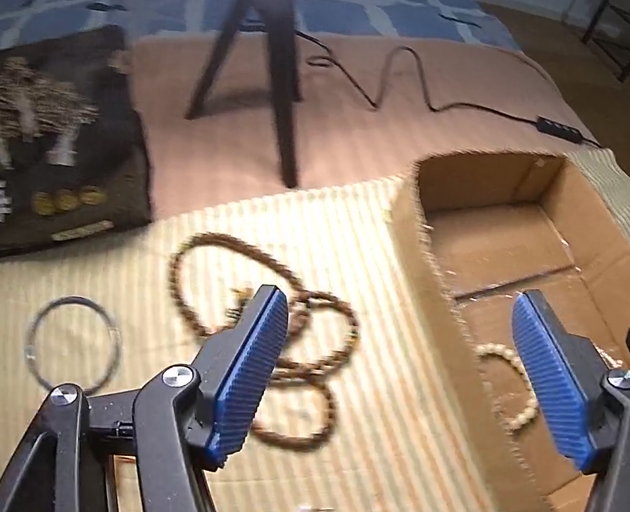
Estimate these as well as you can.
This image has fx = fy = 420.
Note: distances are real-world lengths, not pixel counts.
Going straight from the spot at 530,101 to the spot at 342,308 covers 40.5 cm.
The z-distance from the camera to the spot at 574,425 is 6.8 cm.
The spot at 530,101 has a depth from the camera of 47.3 cm.
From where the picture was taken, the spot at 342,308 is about 28.1 cm away.
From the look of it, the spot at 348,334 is 27.4 cm from the camera.
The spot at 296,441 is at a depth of 22.9 cm.
